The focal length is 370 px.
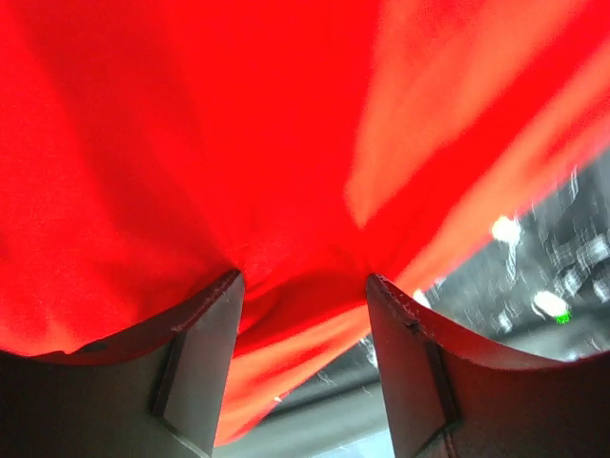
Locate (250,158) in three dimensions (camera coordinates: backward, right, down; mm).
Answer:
(-116, -18, -23)

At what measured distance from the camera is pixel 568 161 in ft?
0.532

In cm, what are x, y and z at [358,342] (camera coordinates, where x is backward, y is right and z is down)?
(-23.5, 3.3, 6.9)

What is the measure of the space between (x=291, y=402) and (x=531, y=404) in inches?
9.80

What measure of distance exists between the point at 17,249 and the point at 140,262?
0.035m

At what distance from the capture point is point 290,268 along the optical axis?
0.148 meters

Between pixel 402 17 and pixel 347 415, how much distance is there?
1.044 ft

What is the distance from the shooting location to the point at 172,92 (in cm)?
9.8

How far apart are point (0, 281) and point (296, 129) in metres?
0.105

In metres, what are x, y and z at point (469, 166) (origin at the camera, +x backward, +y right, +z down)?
(-0.142, 0.063, -0.025)

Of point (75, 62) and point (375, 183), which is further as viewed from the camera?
point (375, 183)

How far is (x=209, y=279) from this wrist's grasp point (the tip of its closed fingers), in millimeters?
36

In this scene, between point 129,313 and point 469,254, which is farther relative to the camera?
point 469,254

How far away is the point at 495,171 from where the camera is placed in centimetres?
14.5

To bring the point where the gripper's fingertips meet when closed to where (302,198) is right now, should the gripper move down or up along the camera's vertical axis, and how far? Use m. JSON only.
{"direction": "up", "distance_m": 0.031}

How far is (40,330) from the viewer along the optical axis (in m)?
0.133

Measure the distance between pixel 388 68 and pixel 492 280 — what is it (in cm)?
17.8

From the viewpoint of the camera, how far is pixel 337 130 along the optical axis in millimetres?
118

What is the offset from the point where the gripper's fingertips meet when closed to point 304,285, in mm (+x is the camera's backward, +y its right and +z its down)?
(-8, 1, 3)

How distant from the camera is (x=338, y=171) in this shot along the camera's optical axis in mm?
127

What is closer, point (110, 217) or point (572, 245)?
point (110, 217)

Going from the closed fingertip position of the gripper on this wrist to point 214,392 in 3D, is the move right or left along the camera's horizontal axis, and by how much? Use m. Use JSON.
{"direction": "left", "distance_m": 0.026}

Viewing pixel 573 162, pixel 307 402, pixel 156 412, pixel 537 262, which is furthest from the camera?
pixel 307 402

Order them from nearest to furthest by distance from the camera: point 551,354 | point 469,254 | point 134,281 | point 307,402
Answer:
point 134,281
point 469,254
point 307,402
point 551,354

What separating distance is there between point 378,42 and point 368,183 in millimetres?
48

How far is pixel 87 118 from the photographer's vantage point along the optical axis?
0.096m

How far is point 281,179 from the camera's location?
124 mm
